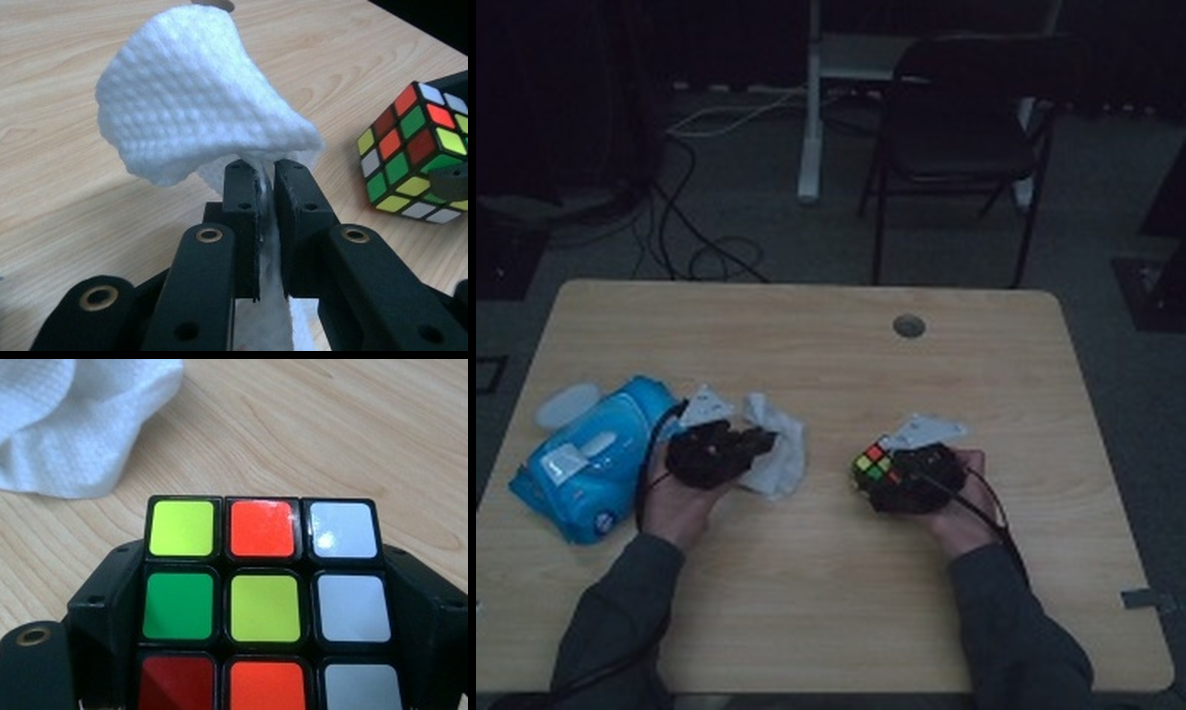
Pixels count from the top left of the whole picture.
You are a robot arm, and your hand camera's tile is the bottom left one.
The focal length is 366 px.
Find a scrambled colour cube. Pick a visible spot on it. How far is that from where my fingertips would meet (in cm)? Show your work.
Where the fingertips would meet: pixel (248, 571), depth: about 11.2 cm
Scrambled colour cube: pixel (265, 618), depth: about 7.0 cm
Forward = object depth - fingertip depth = 7.0 - 11.2 = -4.2 cm
Right of the fingertips: about 0.0 cm
Down from the fingertips: about 0.7 cm
Distance = sqrt(forward^2 + right^2 + down^2) = sqrt((-4.2)^2 + 0.0^2 + 0.7^2) = 4.3 cm
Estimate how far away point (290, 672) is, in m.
0.066
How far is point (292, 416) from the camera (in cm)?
20.7
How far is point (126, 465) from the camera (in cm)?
18.1
